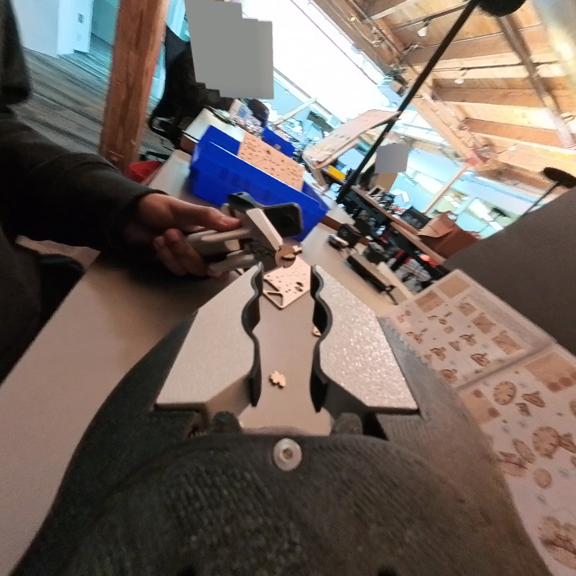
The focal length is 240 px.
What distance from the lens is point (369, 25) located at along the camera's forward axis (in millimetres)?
4650

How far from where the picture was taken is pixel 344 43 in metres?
4.934

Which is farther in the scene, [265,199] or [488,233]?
[488,233]

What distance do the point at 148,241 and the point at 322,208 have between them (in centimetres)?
38.7

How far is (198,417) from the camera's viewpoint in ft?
0.200

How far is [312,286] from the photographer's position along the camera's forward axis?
0.127 meters

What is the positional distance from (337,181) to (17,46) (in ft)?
15.013

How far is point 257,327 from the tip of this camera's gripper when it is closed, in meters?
0.147

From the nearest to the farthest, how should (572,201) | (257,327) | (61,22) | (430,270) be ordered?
1. (257,327)
2. (572,201)
3. (430,270)
4. (61,22)

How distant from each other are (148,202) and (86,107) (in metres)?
3.557

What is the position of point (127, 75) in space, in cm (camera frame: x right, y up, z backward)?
(-91.0, 120.2, -136.6)

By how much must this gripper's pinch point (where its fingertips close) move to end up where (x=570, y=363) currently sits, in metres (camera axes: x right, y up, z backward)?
(0.335, -0.104, -0.135)

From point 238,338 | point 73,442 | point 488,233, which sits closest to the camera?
point 238,338

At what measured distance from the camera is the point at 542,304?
350mm

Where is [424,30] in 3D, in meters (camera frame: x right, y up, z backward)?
(2.293, 4.307, -4.046)

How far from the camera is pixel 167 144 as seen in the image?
2698 mm

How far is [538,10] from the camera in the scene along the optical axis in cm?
185.3

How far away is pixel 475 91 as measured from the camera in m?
4.735

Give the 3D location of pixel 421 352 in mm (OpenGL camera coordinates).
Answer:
(221, -106, -399)

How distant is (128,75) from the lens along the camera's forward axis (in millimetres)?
1367

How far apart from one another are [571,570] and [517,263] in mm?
370

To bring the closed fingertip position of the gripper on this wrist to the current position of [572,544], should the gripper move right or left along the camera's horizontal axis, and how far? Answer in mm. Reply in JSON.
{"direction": "right", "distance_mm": 269}

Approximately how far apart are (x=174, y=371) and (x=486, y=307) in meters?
0.457

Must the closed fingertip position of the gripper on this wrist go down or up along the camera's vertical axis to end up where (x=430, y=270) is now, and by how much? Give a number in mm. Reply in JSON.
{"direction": "up", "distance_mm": 125}

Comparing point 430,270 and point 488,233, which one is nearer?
point 430,270

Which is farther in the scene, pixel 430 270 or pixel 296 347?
pixel 430 270

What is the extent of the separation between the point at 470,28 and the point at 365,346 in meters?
6.059
